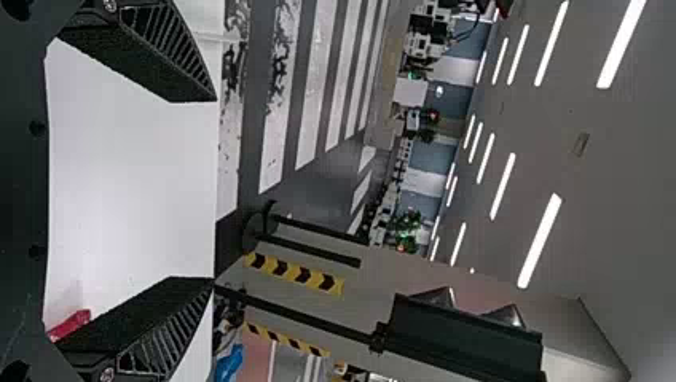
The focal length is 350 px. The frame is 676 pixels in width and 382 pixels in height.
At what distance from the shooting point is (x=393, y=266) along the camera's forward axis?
295.4cm

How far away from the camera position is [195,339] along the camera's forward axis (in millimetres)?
741

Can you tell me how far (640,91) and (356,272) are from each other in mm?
2745

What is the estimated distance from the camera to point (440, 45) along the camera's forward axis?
8863 millimetres

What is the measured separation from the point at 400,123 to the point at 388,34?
247.8cm

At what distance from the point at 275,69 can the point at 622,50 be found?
322.8 centimetres

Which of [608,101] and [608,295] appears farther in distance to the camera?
[608,101]

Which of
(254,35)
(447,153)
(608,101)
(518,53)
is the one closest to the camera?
(254,35)

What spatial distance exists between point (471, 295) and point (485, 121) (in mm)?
7951

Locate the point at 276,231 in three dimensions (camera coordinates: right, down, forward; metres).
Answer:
(-0.576, 0.396, 3.241)

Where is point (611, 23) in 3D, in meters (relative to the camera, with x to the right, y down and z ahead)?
(2.864, -1.750, 3.594)

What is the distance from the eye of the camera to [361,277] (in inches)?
106.80

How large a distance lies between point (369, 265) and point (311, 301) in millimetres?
570

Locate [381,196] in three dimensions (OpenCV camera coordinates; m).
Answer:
(1.519, 0.251, 12.082)

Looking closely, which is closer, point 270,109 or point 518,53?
point 270,109

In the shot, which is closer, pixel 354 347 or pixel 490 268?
pixel 354 347

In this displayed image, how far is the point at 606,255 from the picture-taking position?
105.42 inches

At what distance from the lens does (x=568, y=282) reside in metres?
3.136

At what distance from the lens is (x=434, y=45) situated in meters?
8.853

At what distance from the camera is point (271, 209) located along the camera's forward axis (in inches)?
117.27

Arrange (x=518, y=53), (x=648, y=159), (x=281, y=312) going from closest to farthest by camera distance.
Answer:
(x=281, y=312), (x=648, y=159), (x=518, y=53)

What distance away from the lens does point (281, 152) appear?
2929 mm

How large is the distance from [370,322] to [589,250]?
6.558ft
